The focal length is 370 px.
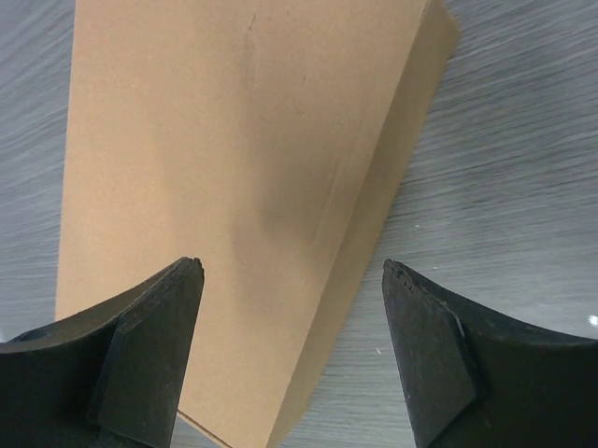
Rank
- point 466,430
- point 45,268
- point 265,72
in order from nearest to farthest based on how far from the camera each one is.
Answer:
point 466,430, point 265,72, point 45,268

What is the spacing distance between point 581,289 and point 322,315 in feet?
0.420

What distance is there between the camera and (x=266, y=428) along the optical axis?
0.663 feet

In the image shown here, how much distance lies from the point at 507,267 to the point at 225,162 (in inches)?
6.05

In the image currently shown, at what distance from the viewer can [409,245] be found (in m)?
0.209

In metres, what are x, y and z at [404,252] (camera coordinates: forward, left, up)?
(0.212, -0.060, -0.015)

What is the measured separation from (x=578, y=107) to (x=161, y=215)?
0.210 meters

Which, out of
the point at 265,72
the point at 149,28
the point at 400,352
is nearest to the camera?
the point at 400,352

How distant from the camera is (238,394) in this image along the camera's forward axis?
20.5cm

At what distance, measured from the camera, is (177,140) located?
18.3 cm

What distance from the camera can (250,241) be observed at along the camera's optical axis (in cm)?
17.9

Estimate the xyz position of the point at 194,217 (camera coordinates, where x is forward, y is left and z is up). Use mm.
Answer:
(190, 54, 4)

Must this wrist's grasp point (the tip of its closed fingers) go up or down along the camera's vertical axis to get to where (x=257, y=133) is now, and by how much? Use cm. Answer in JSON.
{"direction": "up", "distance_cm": 6.0}

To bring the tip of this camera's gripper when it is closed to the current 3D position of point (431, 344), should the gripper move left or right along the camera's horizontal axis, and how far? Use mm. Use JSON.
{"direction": "right", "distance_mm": 38}

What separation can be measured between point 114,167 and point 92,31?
72mm

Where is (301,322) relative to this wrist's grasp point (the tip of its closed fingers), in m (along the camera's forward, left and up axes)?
(0.028, -0.004, -0.028)

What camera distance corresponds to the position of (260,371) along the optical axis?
19.5 cm

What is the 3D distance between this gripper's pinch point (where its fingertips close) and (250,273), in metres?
0.041

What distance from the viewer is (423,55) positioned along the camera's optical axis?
14.5cm

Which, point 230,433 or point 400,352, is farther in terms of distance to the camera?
point 230,433

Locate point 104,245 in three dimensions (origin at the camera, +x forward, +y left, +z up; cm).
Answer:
(22.5, 12.1, -1.2)

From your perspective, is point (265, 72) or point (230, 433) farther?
point (230, 433)

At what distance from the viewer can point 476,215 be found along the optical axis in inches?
7.53

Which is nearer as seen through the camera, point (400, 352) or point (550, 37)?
point (400, 352)

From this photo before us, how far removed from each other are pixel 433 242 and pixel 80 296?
0.755 feet

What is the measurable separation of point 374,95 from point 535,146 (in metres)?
0.093

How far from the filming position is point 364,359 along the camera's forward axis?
0.237m
